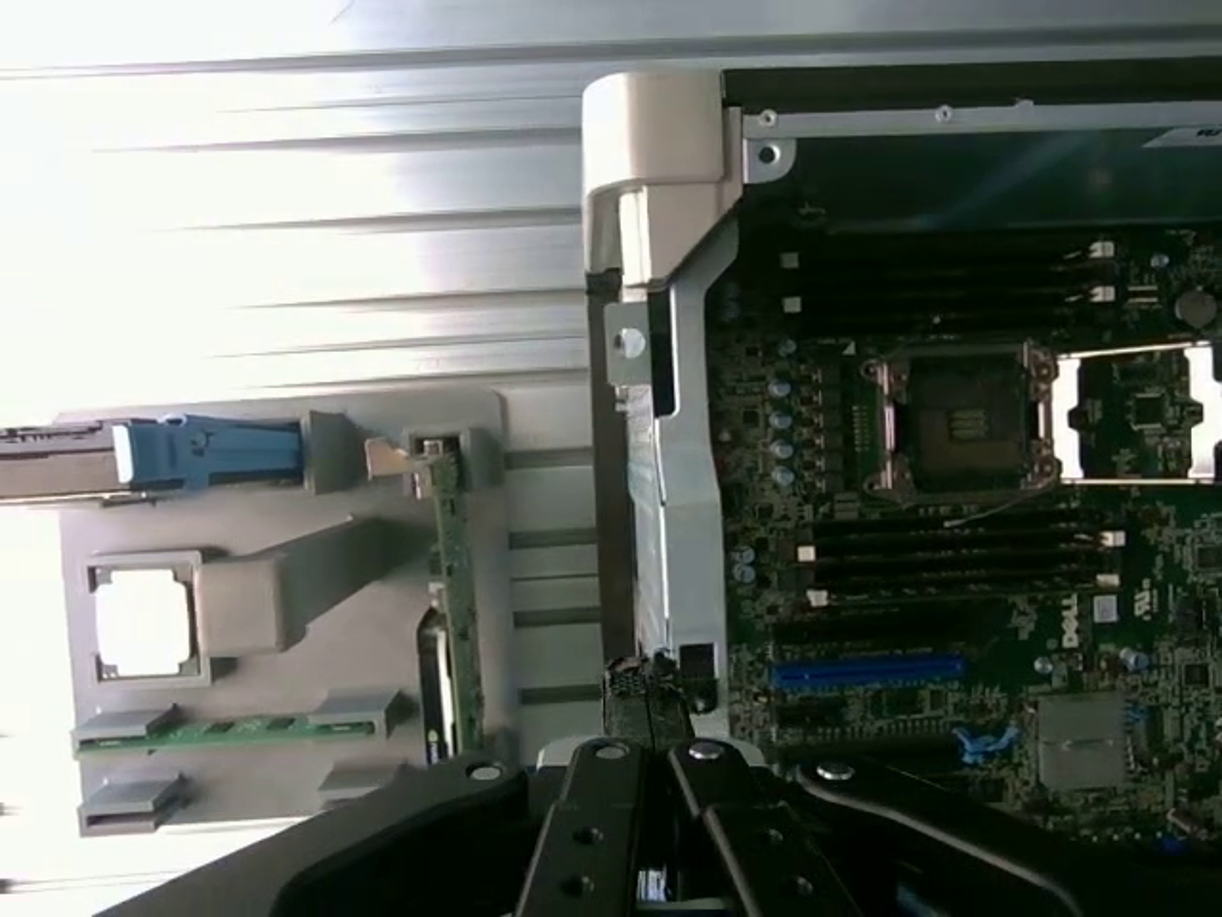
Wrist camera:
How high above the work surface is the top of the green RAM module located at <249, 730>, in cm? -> 3.4 cm
